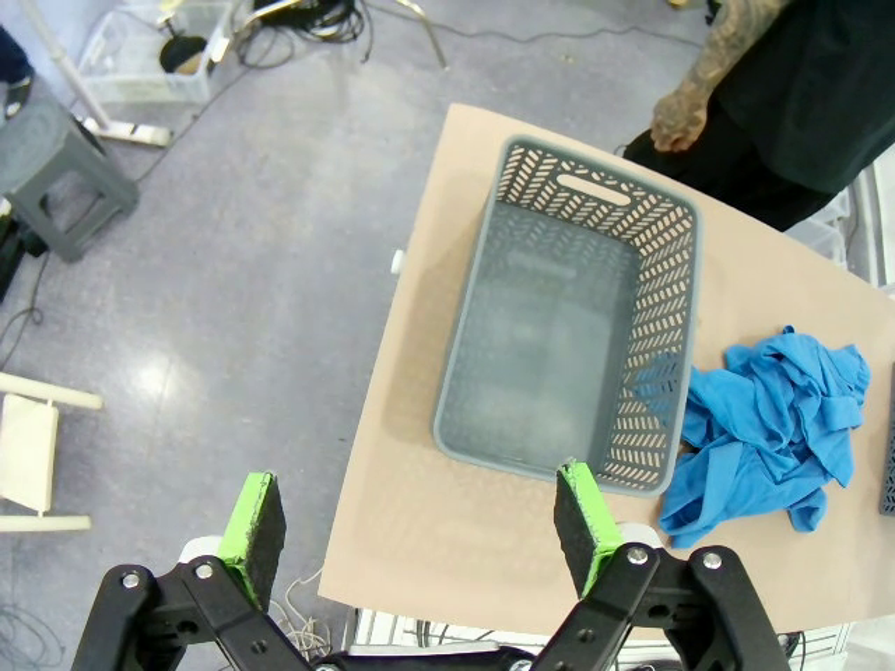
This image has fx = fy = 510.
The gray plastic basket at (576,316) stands 11.6 cm high.
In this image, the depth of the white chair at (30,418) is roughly 101.2 cm.
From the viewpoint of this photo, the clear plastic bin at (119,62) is 141.8 cm away.
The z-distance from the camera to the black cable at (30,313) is 122.3 cm.
